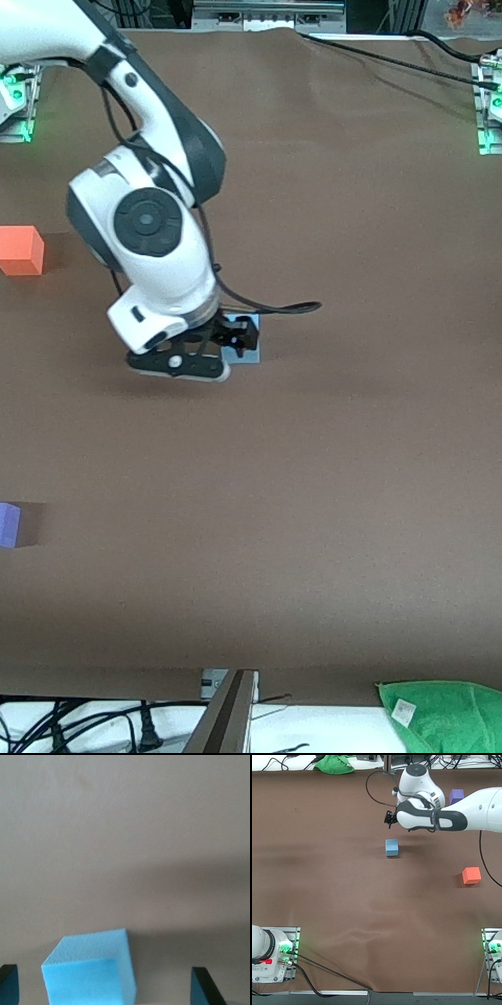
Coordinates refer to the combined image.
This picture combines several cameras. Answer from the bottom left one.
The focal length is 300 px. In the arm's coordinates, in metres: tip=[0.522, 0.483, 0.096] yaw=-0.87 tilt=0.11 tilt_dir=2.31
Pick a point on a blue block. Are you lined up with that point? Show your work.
Blue block: at (91, 994)
Where the gripper would land: (127, 917)
Gap right in the image ~ -0.019 m
Gap up in the image ~ -0.038 m
Image right, in the arm's axes = (cos(yaw), sin(yaw)) = (cos(-0.87), sin(-0.87)) = (0.645, -0.764)
Image up, in the arm's axes = (-sin(yaw), cos(yaw)) = (0.764, 0.645)
Move = gap right * image right + gap up * image up = -0.019 * (0.645, -0.764) + (-0.038) * (0.764, 0.645) = (-0.041, -0.010) m
Target = tip + move = (0.522, 0.483) + (-0.041, -0.010) = (0.481, 0.473) m
Length of the move = sqrt((-0.041)**2 + (-0.010)**2) = 0.042 m
Lined up (within 0.02 m)? 0.042 >= 0.02, so no
